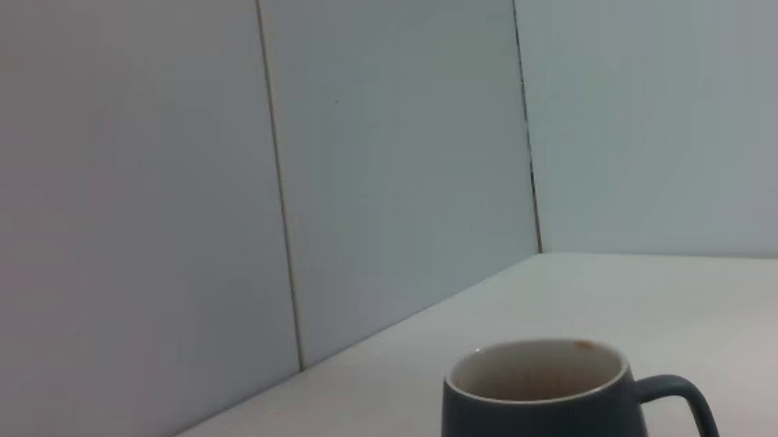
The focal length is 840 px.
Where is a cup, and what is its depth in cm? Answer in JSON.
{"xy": [581, 405], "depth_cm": 33.1}
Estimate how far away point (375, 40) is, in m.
0.77
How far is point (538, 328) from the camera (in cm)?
71.0
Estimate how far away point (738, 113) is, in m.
0.85
